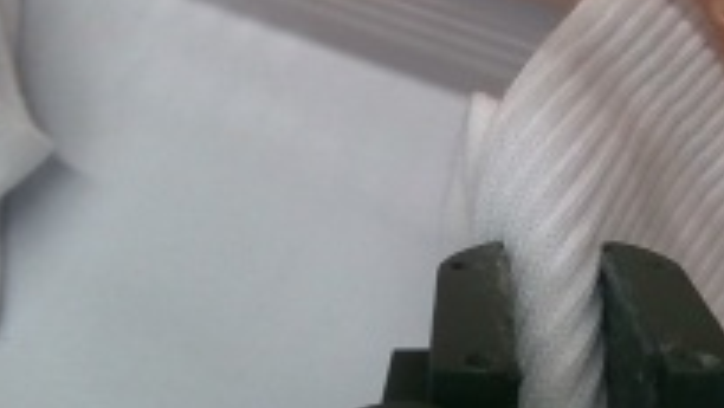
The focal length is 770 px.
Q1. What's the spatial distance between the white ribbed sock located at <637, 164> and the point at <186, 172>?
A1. 13.3 cm

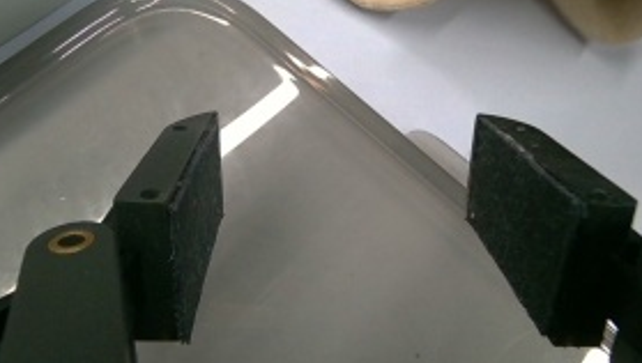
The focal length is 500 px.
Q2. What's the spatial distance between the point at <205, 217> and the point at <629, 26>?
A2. 17.4 cm

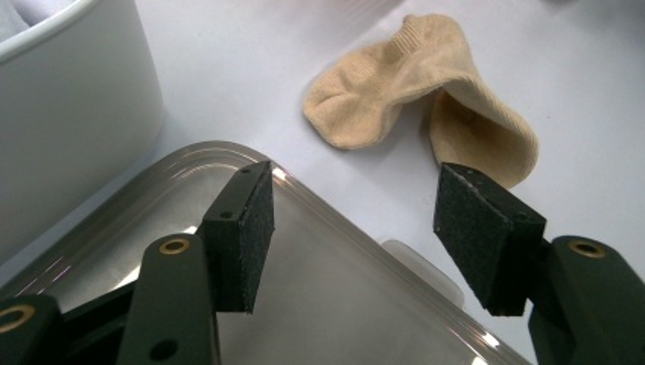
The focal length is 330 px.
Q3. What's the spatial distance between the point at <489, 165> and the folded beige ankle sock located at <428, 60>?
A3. 6.5 cm

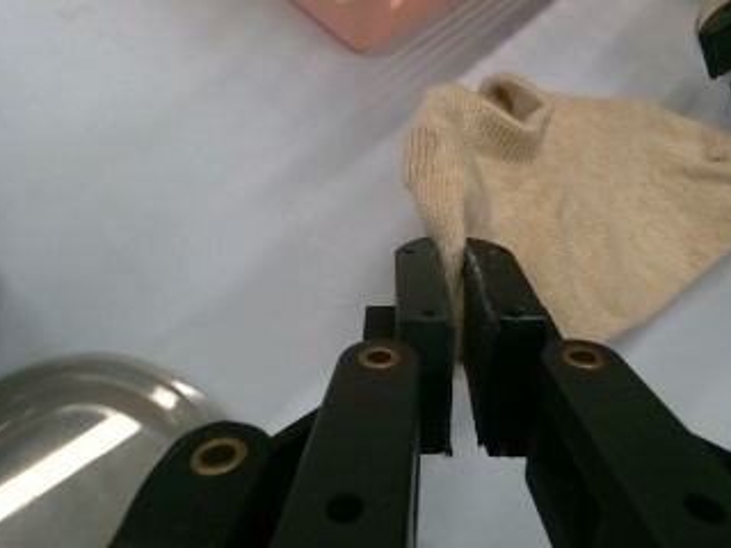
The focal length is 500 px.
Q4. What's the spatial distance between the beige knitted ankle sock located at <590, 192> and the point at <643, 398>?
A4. 11.3 cm

